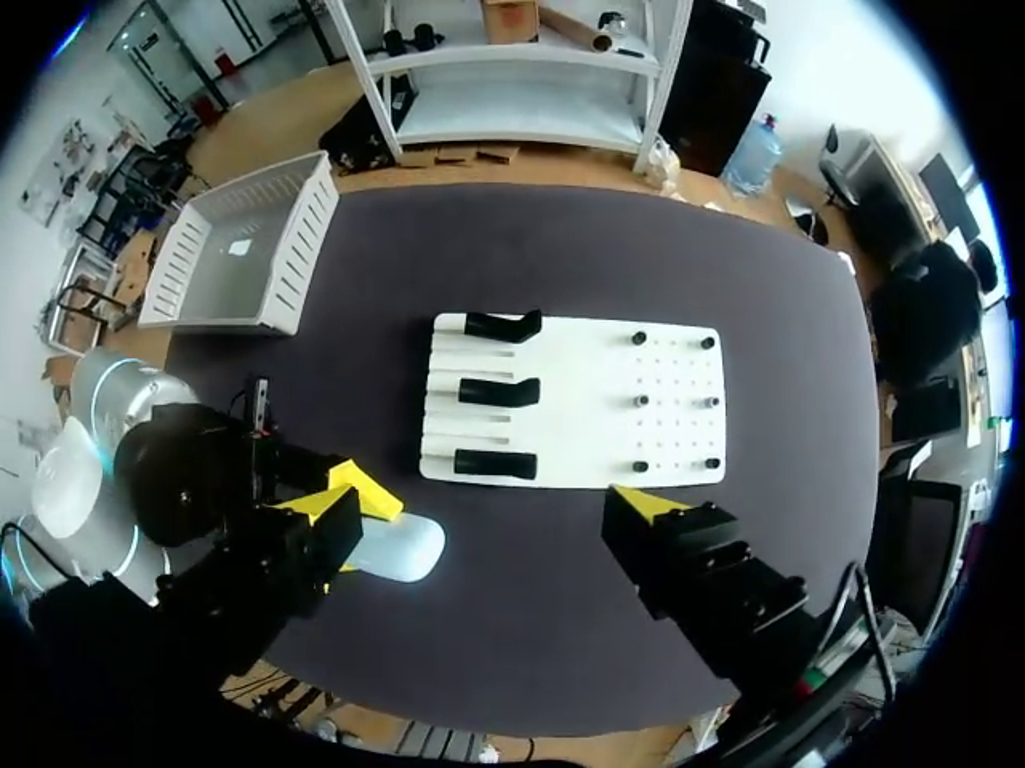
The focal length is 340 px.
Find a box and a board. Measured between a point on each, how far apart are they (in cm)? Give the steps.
Box: at (242, 240), depth ≈ 40.1 cm
Board: at (673, 408), depth ≈ 28.9 cm
Difference in the image plane ≈ 62.2 cm
Depth difference = 40.1 - 28.9 = 11.2 cm
Straight-line distance = √(difference in the image plane² + depth difference²) = √(62.2² + 11.2²) = 63.2 cm
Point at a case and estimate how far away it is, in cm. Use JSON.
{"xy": [402, 549], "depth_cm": 14.2}
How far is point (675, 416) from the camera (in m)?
0.287
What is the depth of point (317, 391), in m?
0.330
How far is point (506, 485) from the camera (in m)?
0.290
